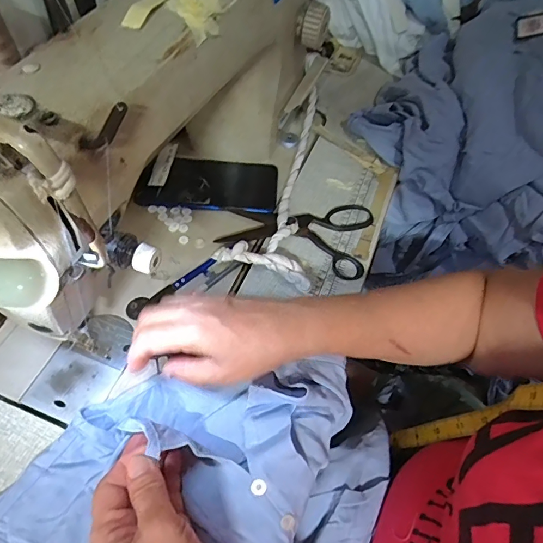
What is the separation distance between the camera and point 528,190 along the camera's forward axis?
0.494 meters

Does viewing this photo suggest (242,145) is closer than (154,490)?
No

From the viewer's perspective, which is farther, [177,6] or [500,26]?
[500,26]

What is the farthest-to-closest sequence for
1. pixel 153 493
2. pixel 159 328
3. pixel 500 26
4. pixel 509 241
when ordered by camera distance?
pixel 500 26 > pixel 509 241 > pixel 159 328 > pixel 153 493

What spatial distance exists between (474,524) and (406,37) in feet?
2.228

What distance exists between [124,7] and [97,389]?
286mm

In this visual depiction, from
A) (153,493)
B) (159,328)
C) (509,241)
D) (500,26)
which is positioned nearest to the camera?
(153,493)

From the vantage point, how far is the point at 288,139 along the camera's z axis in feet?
1.796

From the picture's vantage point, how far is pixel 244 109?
453mm

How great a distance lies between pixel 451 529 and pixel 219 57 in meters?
0.371

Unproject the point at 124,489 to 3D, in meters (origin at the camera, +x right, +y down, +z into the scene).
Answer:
(-0.096, 0.142, 0.283)

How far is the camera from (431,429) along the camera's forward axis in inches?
16.00

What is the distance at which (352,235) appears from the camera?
1.535 ft

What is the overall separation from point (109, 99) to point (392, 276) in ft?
1.514

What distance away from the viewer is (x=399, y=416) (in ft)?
1.584

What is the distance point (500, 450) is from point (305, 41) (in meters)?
0.431

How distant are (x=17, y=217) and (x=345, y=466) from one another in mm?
327

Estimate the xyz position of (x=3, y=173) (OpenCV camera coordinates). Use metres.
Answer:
(-0.125, -0.046, 0.202)

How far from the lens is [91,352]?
378mm

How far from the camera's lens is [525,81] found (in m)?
0.530

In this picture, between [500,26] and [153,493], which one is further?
[500,26]

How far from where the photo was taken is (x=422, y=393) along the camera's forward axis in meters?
0.529

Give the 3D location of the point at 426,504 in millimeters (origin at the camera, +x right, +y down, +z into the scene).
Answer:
(121, 182, 333)
